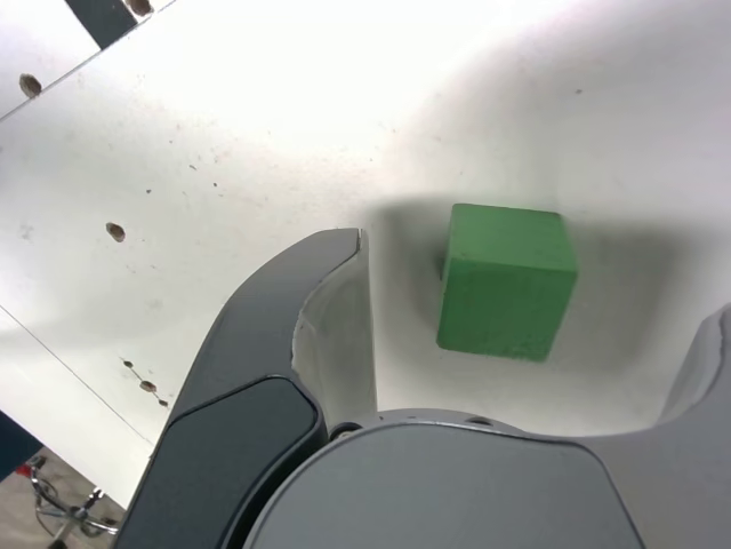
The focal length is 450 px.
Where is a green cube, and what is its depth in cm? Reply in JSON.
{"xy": [505, 281], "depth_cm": 13.2}
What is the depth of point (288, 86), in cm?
15.7
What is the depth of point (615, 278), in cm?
17.6
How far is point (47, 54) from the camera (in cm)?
16.8
